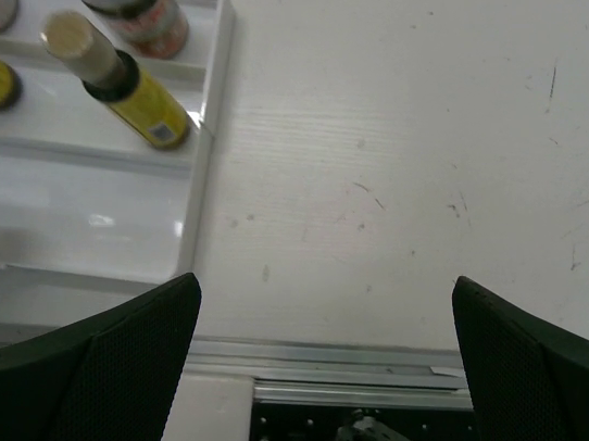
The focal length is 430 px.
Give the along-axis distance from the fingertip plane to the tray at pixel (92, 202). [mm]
Around 176 millimeters.

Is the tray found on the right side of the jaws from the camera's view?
No.

